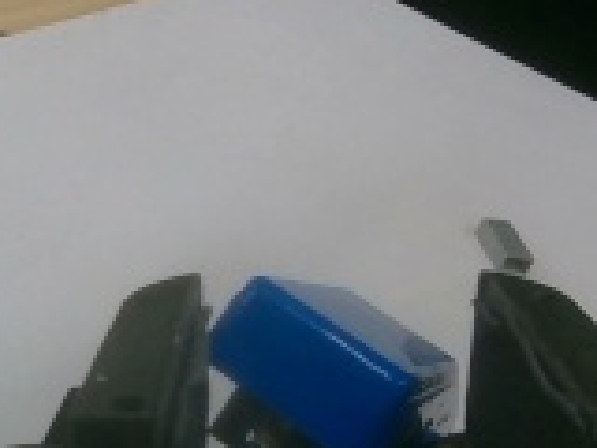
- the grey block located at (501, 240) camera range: 31.3 centimetres.
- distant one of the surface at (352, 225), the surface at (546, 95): The surface at (546, 95).
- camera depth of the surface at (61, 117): 30.2 centimetres.
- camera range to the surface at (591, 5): 69.3 centimetres.
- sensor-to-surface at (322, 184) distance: 32.1 centimetres.
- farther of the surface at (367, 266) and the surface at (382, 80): The surface at (382, 80).
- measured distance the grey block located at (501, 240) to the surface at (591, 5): 45.3 centimetres.
